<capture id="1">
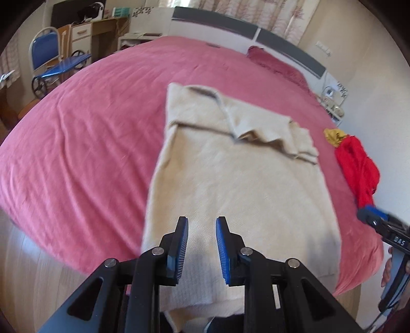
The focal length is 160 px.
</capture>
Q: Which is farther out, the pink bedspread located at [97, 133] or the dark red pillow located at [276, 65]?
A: The dark red pillow is deeper.
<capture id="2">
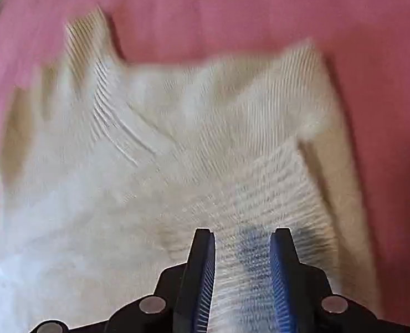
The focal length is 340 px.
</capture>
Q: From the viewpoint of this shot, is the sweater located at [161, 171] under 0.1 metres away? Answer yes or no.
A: no
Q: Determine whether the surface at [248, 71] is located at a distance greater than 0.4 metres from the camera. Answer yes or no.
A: no
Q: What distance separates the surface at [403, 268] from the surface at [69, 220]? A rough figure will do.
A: Estimated: 0.22 metres.
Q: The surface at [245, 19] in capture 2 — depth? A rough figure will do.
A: I'd say 0.22 metres.
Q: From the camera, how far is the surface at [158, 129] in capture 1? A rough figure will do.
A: Looks like 0.29 metres.
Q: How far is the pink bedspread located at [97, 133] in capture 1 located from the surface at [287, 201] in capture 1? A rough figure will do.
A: I get 0.39 metres.
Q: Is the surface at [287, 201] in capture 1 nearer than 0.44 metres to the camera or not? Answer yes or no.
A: yes
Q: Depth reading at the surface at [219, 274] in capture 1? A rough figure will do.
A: Around 0.18 metres.
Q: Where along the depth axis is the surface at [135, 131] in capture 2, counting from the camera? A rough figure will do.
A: I'd say 0.23 metres.
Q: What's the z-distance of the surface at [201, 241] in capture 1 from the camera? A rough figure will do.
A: It's about 0.20 metres away.
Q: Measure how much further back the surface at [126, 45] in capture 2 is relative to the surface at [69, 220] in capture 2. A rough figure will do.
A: Depth difference is 0.05 metres.
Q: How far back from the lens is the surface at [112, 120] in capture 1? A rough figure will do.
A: Roughly 0.27 metres from the viewpoint.
